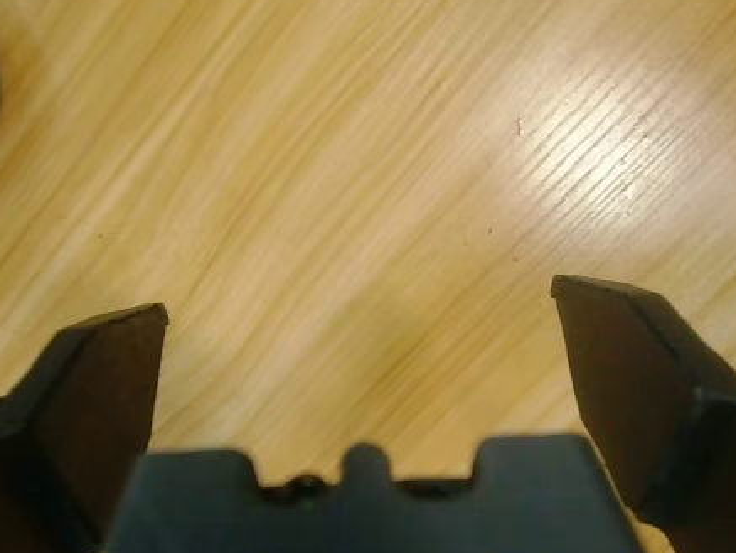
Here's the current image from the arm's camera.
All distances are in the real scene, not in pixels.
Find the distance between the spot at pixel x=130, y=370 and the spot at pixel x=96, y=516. 0.029 metres
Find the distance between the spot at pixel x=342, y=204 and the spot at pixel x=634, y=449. 0.128 metres
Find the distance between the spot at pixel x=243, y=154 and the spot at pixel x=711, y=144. 0.165 metres
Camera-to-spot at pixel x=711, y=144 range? 0.181 metres
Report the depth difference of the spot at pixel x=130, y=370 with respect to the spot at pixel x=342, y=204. -0.087 metres
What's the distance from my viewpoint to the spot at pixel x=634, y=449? 0.085 metres
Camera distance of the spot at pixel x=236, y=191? 0.187 metres
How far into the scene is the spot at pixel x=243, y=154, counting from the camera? 0.186 metres
